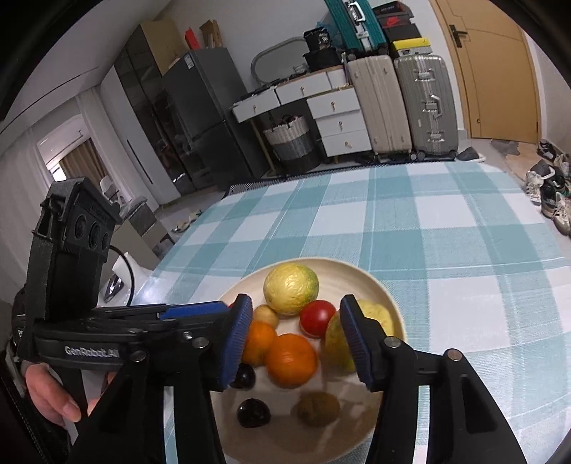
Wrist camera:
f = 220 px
Please tell me the depth of the spot at pixel (192, 198) as seen from the camera.
Answer: 10.3 ft
camera to the spot at pixel (205, 142) distance pls
Answer: 7.6 ft
Please give distance of the spot at pixel (299, 109) from the spot at pixel (400, 139).
Answer: 3.4 ft
